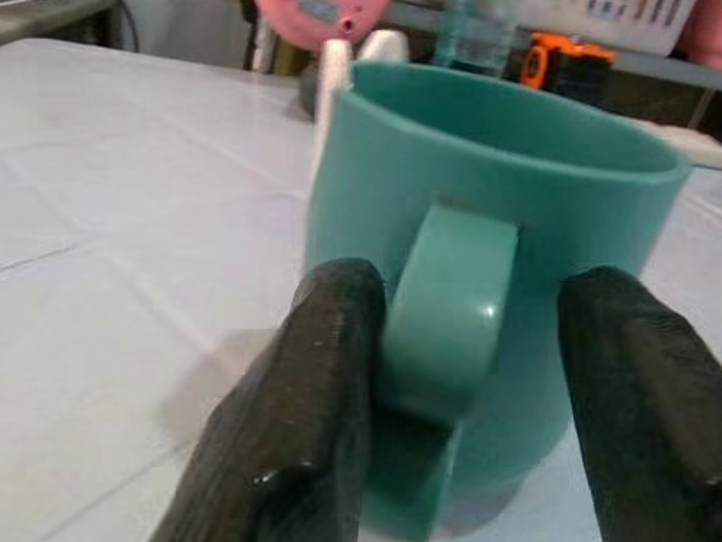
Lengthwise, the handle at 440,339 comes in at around 51 mm.
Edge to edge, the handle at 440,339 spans 14 mm.
